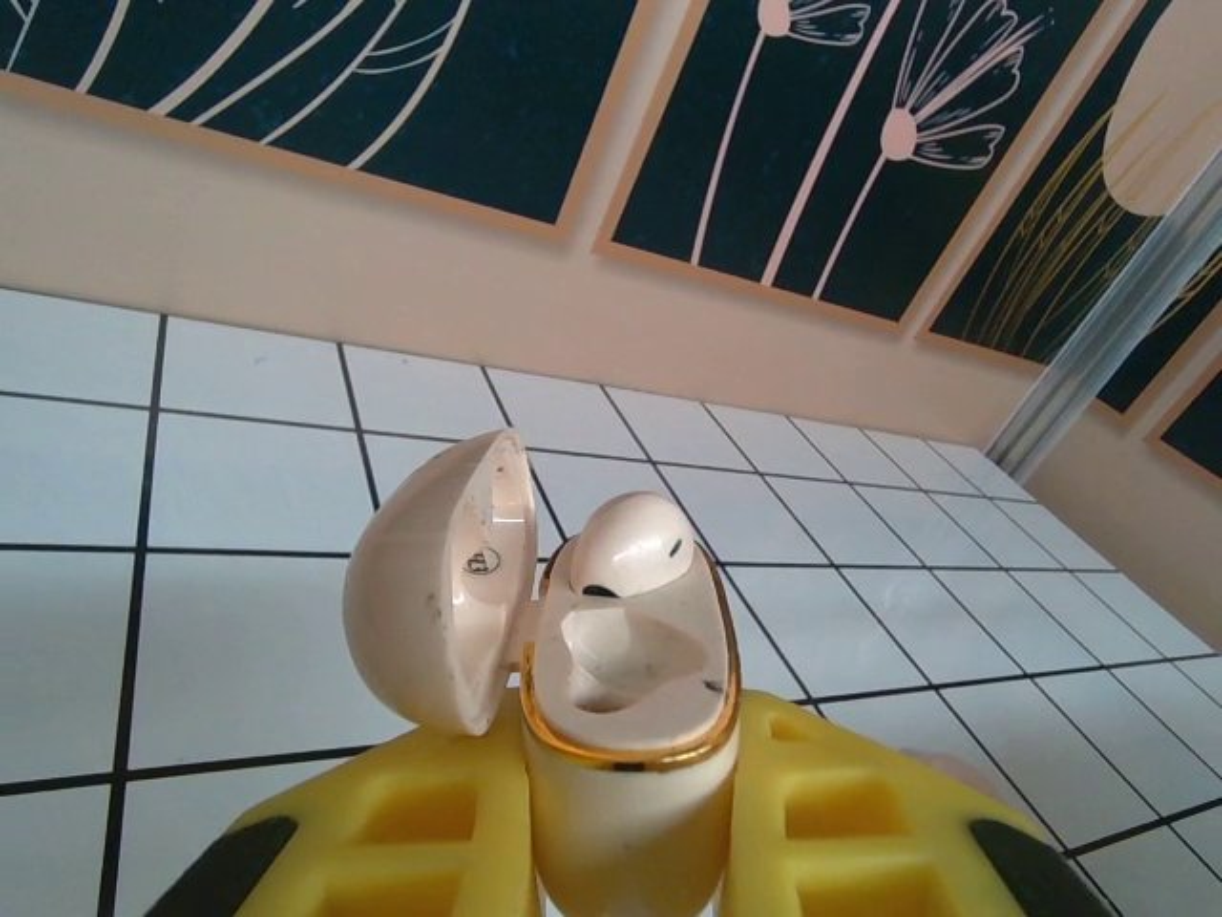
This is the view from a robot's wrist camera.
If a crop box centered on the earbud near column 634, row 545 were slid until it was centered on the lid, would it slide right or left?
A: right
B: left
B

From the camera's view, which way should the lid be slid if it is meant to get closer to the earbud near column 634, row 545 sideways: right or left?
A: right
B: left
A

